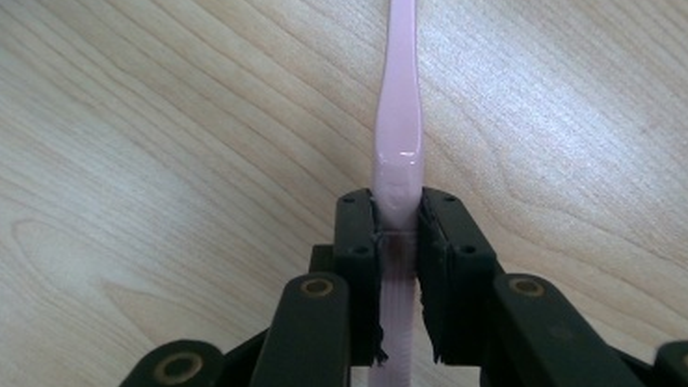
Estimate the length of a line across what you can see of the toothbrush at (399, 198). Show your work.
Physical span: about 1.1 cm
Edge pixels: (374, 198), (418, 199)
Span in the image = sqrt((418 - 374)^2 + (199 - 198)^2) = 44 px
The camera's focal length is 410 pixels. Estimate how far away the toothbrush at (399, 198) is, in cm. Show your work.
Distance = focal length * physical span / span in the image = 410 * 1.1 / 44 = 10.3 cm
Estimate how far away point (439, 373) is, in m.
0.157
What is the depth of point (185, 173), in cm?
15.0
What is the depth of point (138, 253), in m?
0.156
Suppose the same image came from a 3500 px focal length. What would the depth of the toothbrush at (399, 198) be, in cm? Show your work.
Distance = focal length * physical span / span in the image = 3500 * 1.1 / 44 = 87.5 cm
